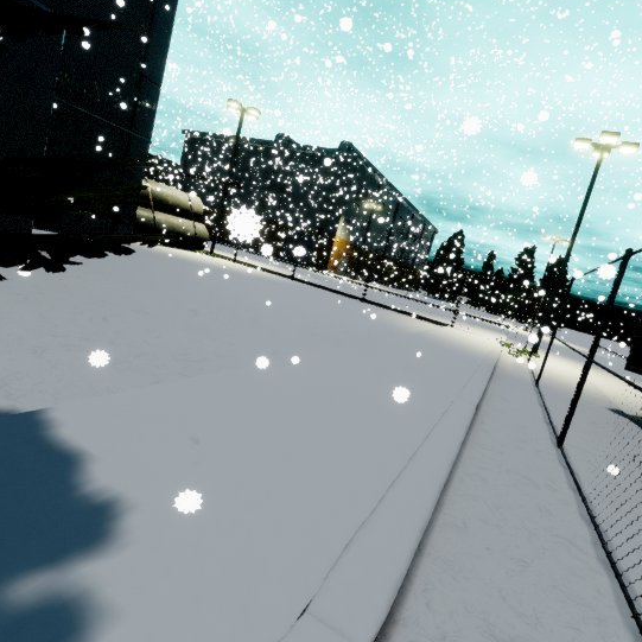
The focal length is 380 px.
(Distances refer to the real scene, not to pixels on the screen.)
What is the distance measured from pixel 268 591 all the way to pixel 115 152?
65.4 feet

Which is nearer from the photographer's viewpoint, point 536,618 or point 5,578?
point 5,578

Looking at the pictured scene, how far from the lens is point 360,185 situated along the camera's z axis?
51.9m

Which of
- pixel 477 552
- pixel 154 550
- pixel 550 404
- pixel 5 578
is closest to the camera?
pixel 5 578

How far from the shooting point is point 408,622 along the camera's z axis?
2153 millimetres

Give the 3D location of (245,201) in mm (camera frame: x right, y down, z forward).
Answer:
(-11196, -17877, 56580)

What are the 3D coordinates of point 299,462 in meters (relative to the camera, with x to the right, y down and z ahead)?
(-0.17, 1.17, 3.20)

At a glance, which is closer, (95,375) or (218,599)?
(218,599)

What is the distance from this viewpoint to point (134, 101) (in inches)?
683

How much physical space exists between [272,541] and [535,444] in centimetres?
481

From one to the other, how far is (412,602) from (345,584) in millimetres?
528

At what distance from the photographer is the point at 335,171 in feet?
155

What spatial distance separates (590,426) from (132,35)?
854 inches

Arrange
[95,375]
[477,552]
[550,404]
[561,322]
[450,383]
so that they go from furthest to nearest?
[561,322]
[550,404]
[450,383]
[95,375]
[477,552]

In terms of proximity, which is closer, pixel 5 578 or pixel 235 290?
pixel 5 578

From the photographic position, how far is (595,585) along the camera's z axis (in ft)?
9.27

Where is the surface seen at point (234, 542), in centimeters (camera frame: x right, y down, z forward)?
(-49, 126, 223)

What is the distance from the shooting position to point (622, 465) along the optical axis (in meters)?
5.59

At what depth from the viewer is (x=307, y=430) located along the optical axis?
3.83 m

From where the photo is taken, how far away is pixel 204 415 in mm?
3588

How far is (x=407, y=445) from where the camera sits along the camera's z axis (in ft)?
13.3

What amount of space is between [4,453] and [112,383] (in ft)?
5.40

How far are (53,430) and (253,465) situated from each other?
57.0 inches
